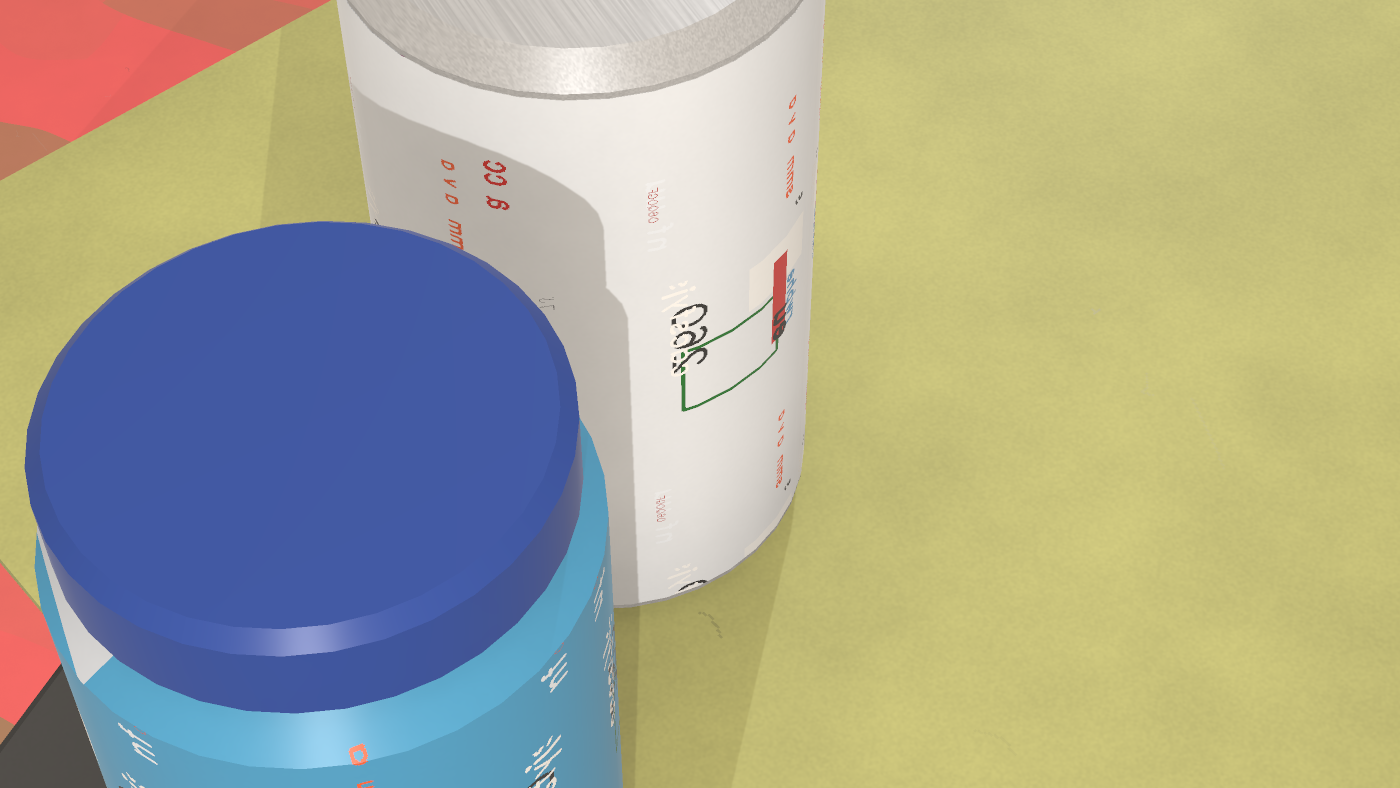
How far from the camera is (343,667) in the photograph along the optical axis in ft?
0.858

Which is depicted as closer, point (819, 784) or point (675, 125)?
point (675, 125)

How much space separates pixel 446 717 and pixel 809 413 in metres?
0.169

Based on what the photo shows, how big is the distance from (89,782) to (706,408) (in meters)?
0.113

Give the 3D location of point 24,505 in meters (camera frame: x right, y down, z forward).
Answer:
(-0.112, 0.019, 0.421)

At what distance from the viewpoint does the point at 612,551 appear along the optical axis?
391mm

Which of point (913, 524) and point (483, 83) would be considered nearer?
point (483, 83)

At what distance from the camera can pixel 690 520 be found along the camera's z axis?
0.390 m

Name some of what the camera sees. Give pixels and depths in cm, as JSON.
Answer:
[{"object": "jar", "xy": [326, 524], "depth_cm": 26.6}]

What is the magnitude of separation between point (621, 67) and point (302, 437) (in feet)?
0.228

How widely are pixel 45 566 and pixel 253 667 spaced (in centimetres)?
3.9

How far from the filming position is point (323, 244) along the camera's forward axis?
0.955 feet

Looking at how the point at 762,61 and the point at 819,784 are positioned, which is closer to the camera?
the point at 762,61

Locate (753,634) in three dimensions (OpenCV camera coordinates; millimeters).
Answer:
(9, 38, 405)

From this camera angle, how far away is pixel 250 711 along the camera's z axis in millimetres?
270

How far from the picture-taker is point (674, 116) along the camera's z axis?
321 millimetres

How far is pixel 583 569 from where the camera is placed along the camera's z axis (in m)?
0.285

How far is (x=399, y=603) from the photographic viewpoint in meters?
0.260
